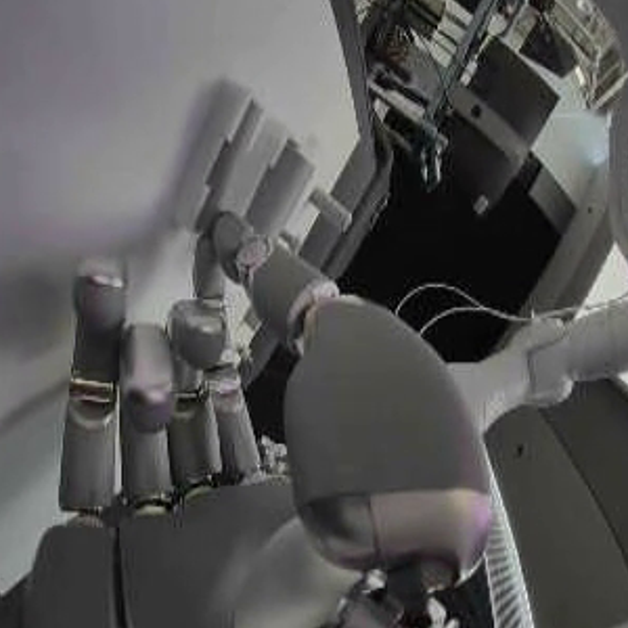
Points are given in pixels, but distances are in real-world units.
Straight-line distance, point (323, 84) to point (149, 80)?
Going straight from point (323, 84) to point (149, 80) covers 140 mm.
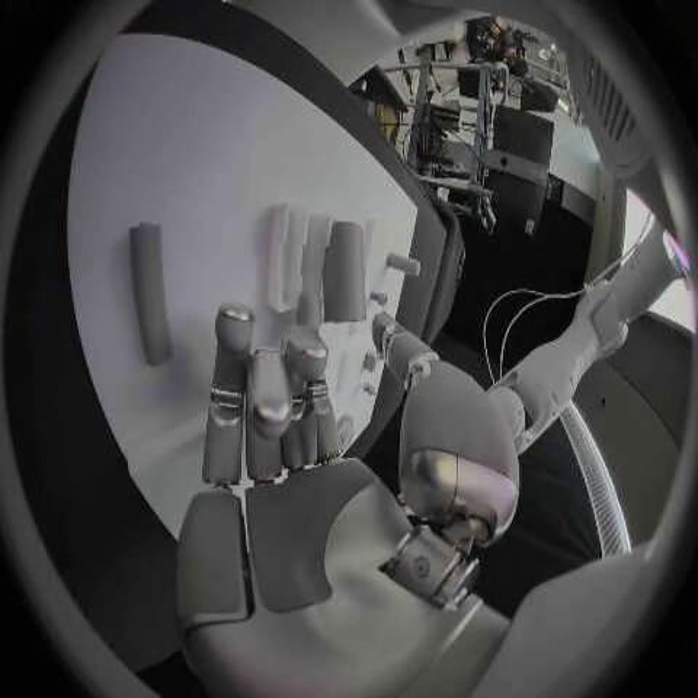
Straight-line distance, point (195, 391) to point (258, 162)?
Going straight from point (195, 391) to point (258, 162) covers 118 mm.
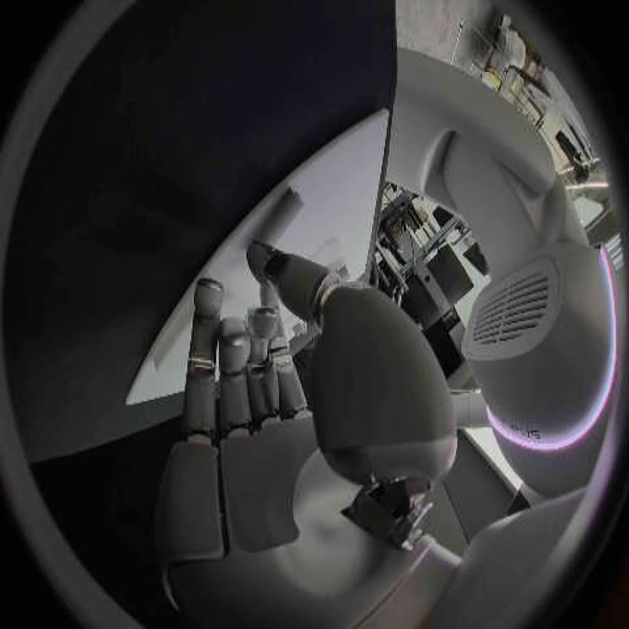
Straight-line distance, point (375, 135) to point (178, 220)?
Going straight from point (375, 135) to point (178, 220) covers 153 mm.
